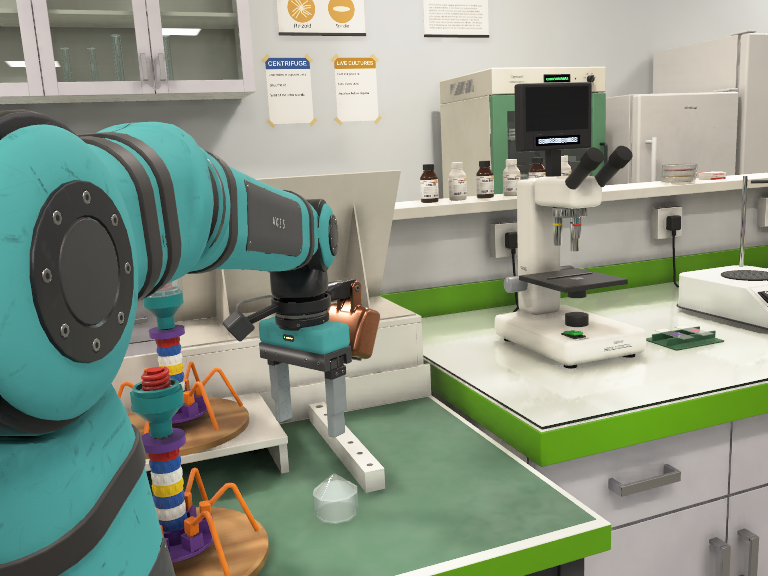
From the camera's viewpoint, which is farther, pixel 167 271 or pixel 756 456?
pixel 756 456

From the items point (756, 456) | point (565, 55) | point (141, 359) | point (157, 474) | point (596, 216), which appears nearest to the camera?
point (157, 474)

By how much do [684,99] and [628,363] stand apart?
7.984ft

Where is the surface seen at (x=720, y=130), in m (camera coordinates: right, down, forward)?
(1.621, -0.759, 3.365)

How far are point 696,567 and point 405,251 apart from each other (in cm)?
87.8

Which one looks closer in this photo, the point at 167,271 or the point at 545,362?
the point at 167,271

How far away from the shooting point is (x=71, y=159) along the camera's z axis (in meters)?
0.259

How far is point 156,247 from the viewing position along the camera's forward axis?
1.202 feet

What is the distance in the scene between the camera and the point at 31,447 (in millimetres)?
259

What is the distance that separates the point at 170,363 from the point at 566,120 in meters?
0.846

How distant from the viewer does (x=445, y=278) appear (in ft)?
5.617

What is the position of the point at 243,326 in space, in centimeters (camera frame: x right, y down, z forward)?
(-15.5, 4.3, 77.2)

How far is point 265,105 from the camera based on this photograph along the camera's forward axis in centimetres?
323.2

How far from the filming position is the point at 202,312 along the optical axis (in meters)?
1.330

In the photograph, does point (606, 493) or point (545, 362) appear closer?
point (606, 493)

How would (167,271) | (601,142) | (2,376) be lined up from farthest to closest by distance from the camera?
(601,142), (167,271), (2,376)

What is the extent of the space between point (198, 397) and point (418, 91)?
8.999 ft

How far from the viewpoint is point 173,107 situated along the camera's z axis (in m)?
3.090

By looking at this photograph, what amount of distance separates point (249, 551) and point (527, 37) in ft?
11.184

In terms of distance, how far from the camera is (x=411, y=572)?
75.8 centimetres

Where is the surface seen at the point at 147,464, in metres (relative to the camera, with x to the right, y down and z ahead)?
(-0.314, 0.235, 0.928)

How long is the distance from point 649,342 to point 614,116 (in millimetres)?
2231

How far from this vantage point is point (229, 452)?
96.6 cm
